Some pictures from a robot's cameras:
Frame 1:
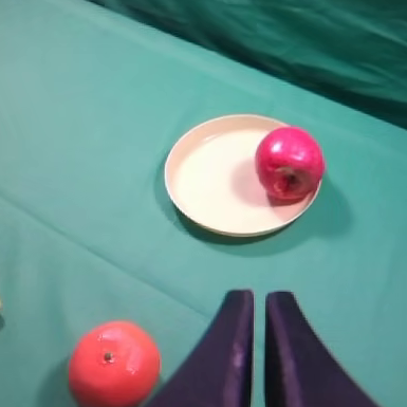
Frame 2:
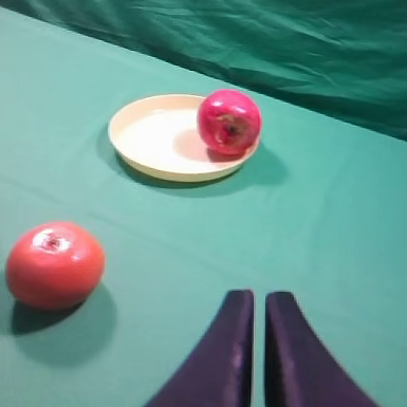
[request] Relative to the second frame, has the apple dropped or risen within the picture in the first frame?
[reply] risen
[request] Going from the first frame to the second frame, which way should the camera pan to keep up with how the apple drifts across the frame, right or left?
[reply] left
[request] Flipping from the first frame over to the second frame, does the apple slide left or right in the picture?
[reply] left
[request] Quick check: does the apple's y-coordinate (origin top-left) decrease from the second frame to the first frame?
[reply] yes
